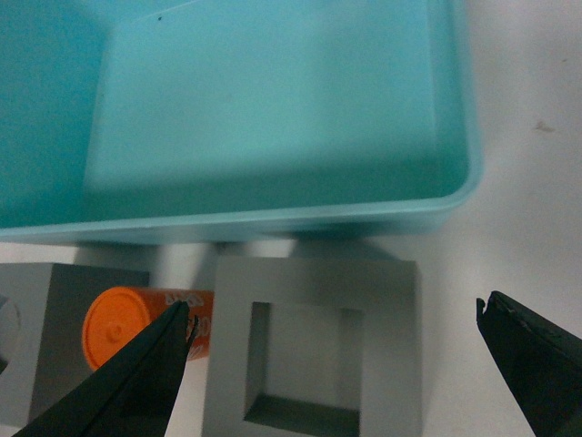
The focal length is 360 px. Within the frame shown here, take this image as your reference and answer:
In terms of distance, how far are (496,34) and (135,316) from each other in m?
0.27

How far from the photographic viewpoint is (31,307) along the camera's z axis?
213 millimetres

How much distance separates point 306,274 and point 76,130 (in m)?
0.27

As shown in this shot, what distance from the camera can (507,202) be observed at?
208 millimetres

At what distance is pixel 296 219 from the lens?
14.6cm

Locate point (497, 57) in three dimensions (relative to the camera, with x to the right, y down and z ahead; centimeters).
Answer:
(12.9, -10.3, 22.5)

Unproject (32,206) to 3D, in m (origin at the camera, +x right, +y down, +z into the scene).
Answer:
(-0.201, -0.013, 0.278)

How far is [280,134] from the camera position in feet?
0.87

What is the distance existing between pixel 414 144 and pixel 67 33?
0.31m

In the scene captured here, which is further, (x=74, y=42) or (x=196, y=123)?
(x=74, y=42)

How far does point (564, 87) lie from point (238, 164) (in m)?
0.21

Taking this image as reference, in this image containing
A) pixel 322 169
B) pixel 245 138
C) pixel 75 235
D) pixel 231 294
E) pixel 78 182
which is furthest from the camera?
pixel 78 182

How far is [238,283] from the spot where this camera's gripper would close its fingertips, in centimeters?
7.6

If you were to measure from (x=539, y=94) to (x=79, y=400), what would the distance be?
10.28 inches

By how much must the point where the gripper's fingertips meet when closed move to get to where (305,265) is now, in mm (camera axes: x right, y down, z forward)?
(-2, -4, 60)

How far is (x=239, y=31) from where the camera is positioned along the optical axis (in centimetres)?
29.8

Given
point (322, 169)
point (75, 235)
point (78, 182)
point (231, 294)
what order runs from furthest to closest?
point (78, 182)
point (322, 169)
point (75, 235)
point (231, 294)

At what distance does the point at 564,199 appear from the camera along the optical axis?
0.20 metres

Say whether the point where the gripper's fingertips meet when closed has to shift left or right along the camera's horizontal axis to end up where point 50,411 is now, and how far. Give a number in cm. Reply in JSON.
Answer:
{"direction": "left", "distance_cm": 5.1}

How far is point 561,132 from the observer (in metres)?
0.21

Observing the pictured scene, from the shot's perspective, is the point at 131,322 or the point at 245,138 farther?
the point at 245,138

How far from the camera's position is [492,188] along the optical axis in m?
0.21

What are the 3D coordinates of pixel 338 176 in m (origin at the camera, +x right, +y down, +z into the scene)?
(0.032, -0.031, 0.243)

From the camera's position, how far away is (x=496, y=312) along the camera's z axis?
3.72 inches

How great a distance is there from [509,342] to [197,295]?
18.6 cm

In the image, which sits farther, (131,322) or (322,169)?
(322,169)

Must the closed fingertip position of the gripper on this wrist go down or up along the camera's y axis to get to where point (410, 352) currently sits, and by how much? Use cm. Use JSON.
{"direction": "down", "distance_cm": 2.7}
